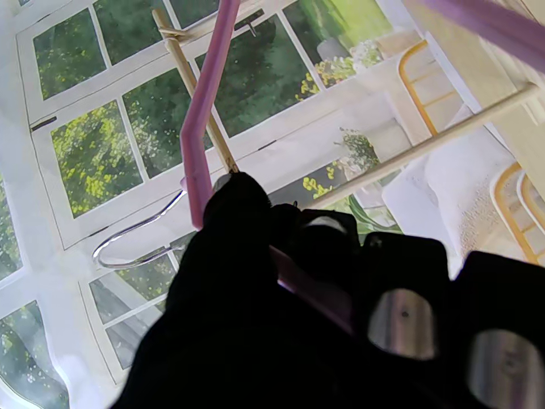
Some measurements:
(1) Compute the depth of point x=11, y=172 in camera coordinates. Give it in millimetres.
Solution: 702 millimeters.
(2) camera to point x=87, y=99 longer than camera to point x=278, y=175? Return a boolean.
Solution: True
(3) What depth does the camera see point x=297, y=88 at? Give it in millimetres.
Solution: 618 millimeters.
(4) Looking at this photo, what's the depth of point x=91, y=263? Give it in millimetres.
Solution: 627 millimeters.
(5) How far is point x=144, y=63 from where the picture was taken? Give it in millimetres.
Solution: 699 millimeters.
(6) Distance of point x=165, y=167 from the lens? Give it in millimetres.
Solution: 636 millimeters.
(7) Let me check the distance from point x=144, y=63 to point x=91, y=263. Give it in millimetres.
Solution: 441 millimeters.
